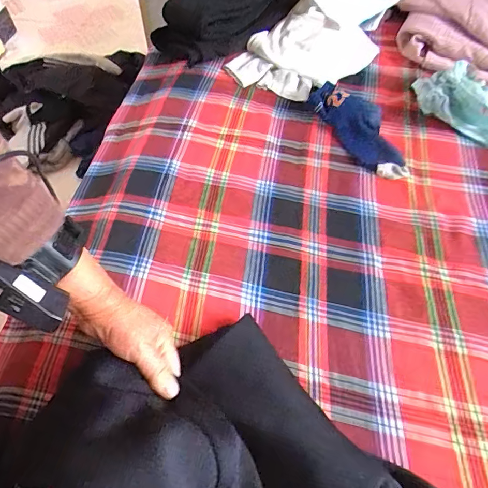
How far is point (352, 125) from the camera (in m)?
0.604
